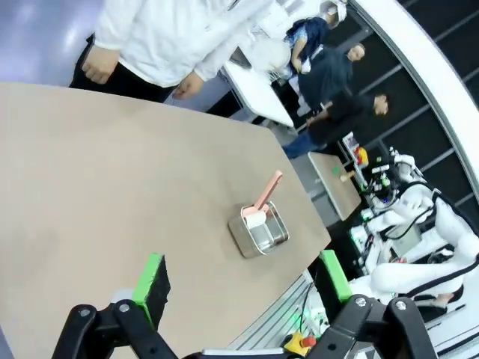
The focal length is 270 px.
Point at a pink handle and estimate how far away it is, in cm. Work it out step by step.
Location: (262, 201)
Opposite edges: (256, 208), (280, 172)
Size in pixels = sqrt((280 - 256)**2 + (208 - 172)**2) = 43 px
Actual size ~ 10.8 cm
Depth = focal length * actual size / size in pixels = 270 * 10.8 / 43 = 67.8 cm
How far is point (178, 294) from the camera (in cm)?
43.9
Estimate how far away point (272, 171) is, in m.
1.014
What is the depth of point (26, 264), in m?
0.269
